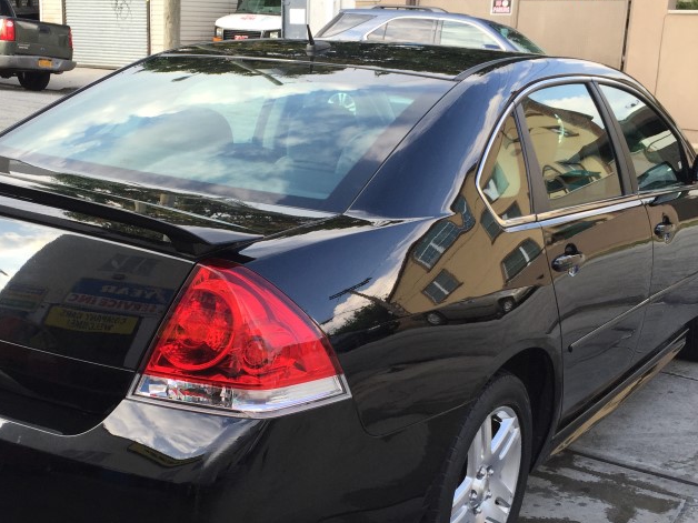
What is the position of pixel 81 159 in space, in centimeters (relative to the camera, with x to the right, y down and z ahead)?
(-87, -33, 335)

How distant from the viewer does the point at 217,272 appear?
2.37 meters

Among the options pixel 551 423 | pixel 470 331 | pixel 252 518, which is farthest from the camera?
pixel 551 423

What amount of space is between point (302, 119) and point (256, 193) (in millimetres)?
499

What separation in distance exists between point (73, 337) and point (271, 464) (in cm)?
55

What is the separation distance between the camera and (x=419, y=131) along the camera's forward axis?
10.4 feet

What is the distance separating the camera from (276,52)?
13.0ft

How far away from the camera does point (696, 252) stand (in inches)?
192

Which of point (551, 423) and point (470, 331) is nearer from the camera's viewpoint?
point (470, 331)

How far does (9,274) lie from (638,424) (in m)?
3.32

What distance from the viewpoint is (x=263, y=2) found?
2368 cm

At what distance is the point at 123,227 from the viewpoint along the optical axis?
247 cm

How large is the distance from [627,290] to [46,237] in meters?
2.36

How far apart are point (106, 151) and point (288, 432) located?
4.71 ft

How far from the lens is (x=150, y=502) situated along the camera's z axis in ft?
7.51

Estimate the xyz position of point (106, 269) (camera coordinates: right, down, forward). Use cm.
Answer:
(-57, 2, 242)

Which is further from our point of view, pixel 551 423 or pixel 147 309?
pixel 551 423

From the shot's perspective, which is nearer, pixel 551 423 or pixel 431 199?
pixel 431 199

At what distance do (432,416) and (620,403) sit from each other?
220cm

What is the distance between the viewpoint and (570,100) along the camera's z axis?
13.1 feet

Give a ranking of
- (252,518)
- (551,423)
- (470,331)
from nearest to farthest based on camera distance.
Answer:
(252,518), (470,331), (551,423)

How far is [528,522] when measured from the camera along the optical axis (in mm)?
3849

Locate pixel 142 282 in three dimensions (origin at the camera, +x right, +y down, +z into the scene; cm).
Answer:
(-48, 5, 239)
